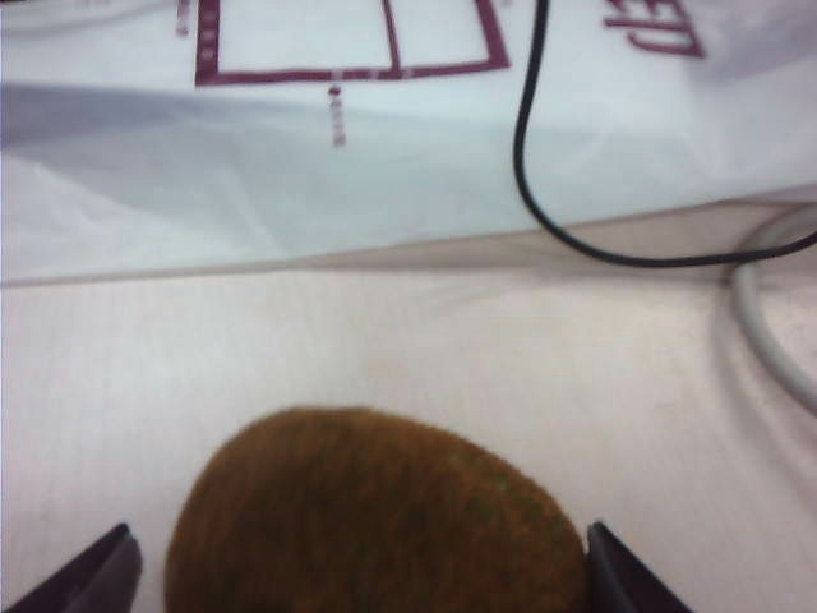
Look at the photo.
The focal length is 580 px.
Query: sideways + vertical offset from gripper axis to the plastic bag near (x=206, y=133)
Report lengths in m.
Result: left 0.054 m, up 0.036 m
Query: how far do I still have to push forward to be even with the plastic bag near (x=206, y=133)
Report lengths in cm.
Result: roughly 10.6 cm
